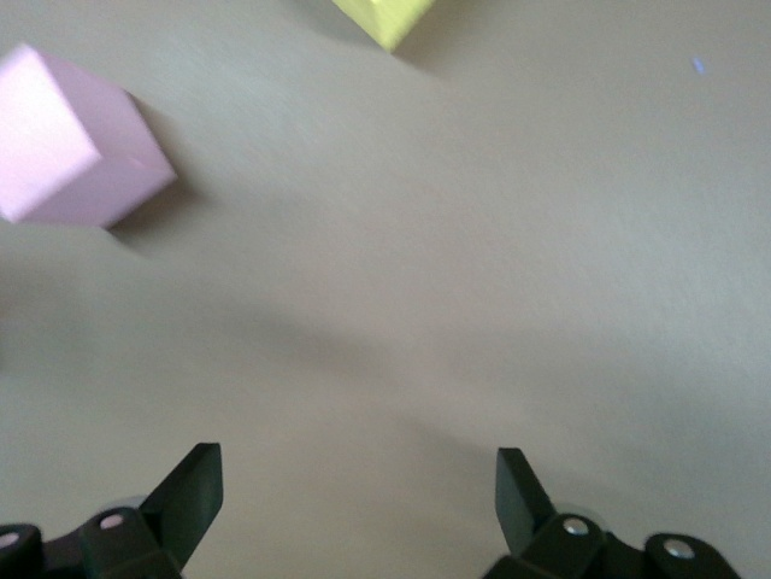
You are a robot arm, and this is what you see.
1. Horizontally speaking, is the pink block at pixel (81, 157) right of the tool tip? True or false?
false
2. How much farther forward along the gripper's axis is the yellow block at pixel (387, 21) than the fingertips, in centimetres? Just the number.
8.9
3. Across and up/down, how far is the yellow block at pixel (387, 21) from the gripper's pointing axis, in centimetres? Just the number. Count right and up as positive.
0.9, 19.4
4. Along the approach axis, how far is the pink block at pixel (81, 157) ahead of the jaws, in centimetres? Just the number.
6.4
